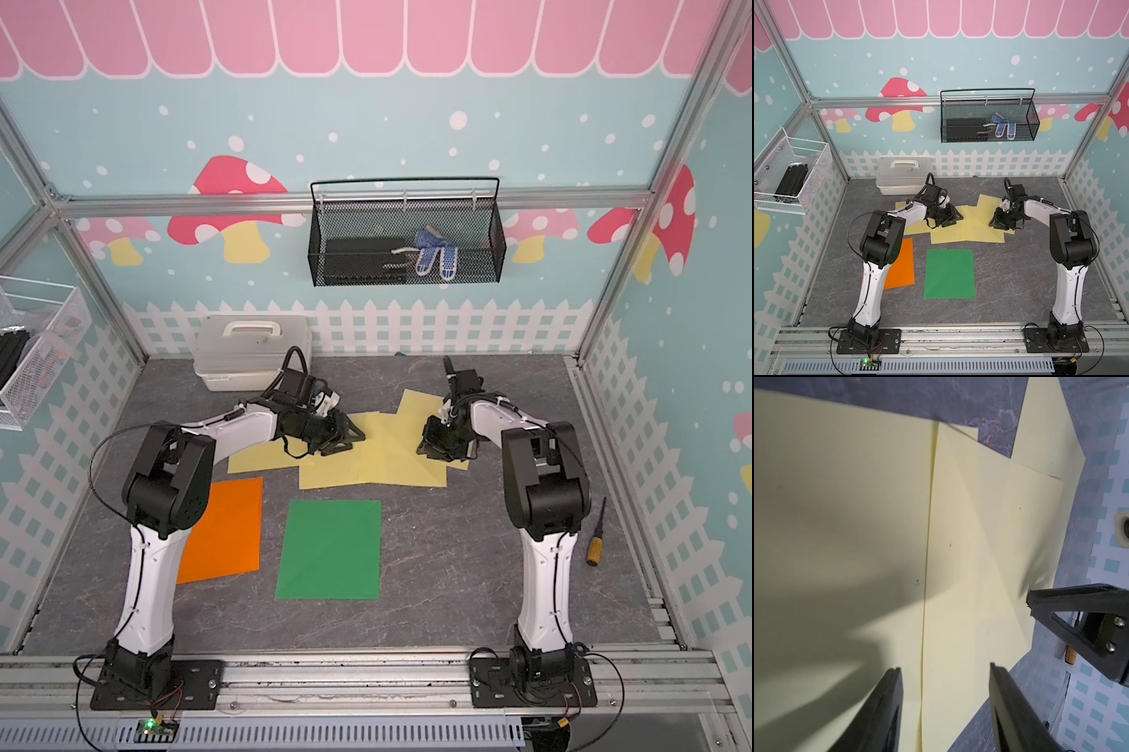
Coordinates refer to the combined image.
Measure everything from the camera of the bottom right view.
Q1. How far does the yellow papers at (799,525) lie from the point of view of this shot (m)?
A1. about 0.063 meters

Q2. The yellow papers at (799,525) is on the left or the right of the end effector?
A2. left

